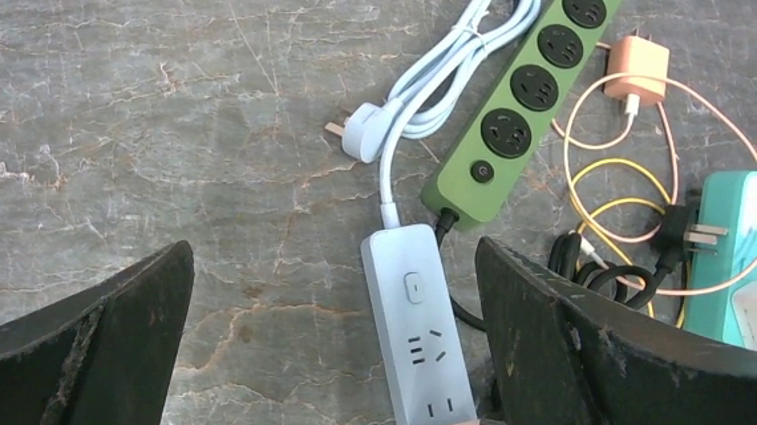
After mirroring the image top-to-bottom, which would appear higher, the blue power strip seen at <723, 316> or the green power strip seen at <472, 183>?
The blue power strip.
Poking the green power strip seen at <472, 183> so it drifts away from the blue power strip seen at <723, 316>: left or right side, as the camera sees it?
Right.
To drag the blue power strip seen at <723, 316> away from the green power strip seen at <472, 183>, should I pull it leftward in the picture?
No.
